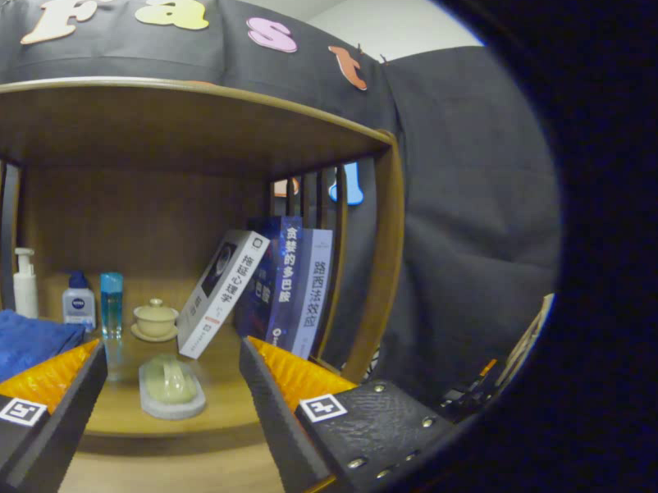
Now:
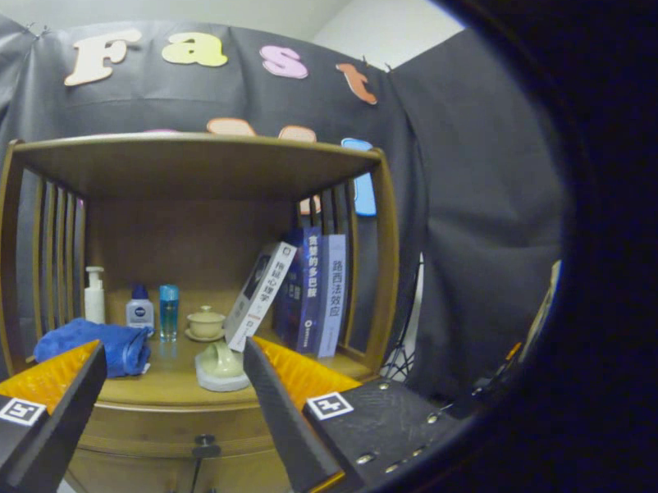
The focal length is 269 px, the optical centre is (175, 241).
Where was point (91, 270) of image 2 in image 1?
[20, 252]
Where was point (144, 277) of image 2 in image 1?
[84, 263]
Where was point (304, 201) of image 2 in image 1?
[281, 182]
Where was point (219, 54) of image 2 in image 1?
[200, 19]
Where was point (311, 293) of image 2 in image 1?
[283, 297]
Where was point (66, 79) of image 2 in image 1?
[24, 38]
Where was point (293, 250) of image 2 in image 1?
[265, 243]
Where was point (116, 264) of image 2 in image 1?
[52, 246]
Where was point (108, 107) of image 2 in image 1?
[62, 64]
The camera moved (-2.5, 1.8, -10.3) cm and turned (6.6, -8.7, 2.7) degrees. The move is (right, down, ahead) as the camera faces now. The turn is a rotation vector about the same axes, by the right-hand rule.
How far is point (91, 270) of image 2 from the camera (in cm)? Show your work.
Match in image 1: (20, 252)
Lens distortion: too large to triangulate
Depth ≈ 54.4 cm
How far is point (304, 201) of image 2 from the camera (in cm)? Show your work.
Match in image 1: (281, 182)
Lens distortion: too large to triangulate
Depth ≈ 61.9 cm
